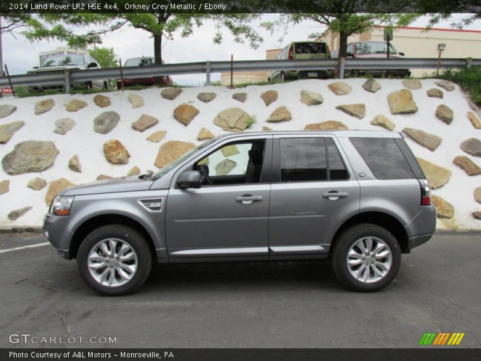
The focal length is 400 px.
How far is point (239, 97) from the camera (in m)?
10.09
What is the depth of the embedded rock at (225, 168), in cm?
592.2
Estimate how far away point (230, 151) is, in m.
5.41
